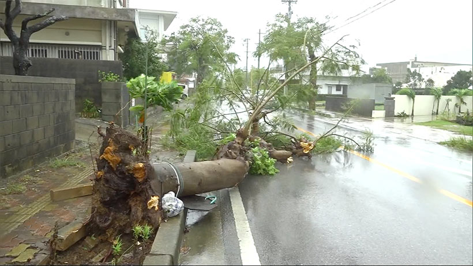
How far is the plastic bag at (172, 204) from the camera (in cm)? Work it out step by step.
Opposite edges: (171, 191), (171, 217)
Actual size ~ 29.3 cm
Size in pixels = 217 - 191 = 26 px
Focal length ~ 400 px
Distance from the camera = focal length * actual size / size in pixels = 400 * 29.3 / 26 = 450.8 cm
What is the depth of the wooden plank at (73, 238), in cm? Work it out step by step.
Opposite edges: (56, 246), (86, 225)
Actual size ~ 35.8 cm
Size in pixels = sqrt((86 - 56)**2 + (246 - 225)**2) = 37 px
Distance from the camera = focal length * actual size / size in pixels = 400 * 35.8 / 37 = 387.0 cm
